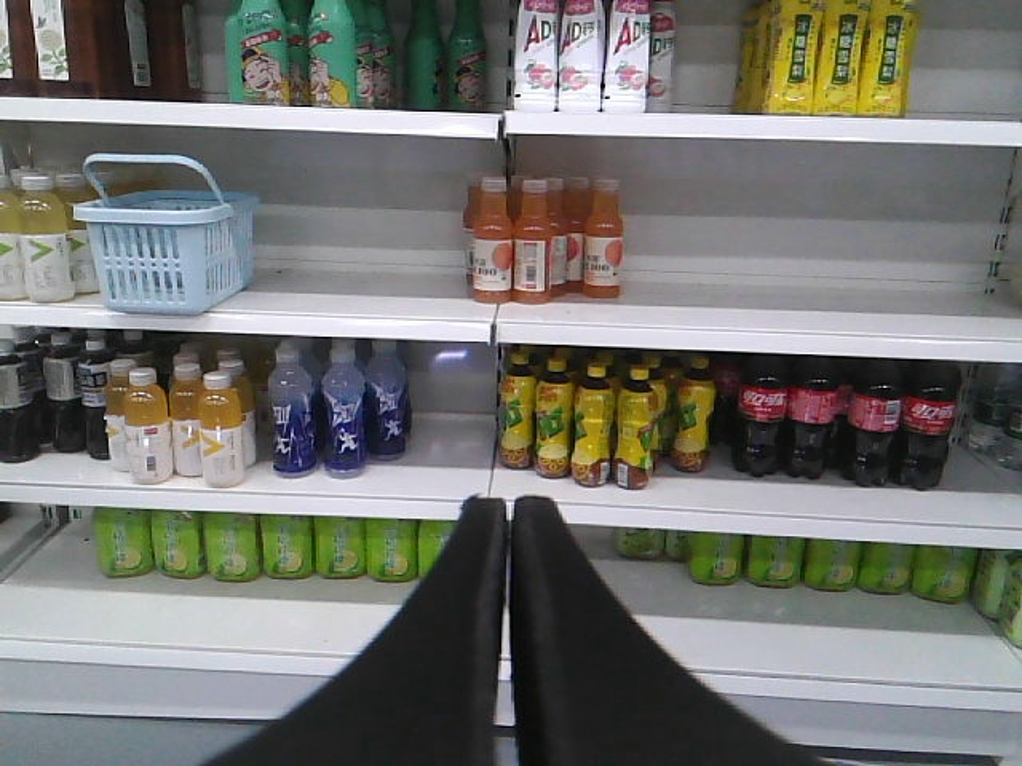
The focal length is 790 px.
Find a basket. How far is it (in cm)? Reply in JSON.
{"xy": [165, 235], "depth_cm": 110.1}
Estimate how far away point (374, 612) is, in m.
1.378
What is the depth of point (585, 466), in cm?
128.6
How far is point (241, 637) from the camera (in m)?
1.309
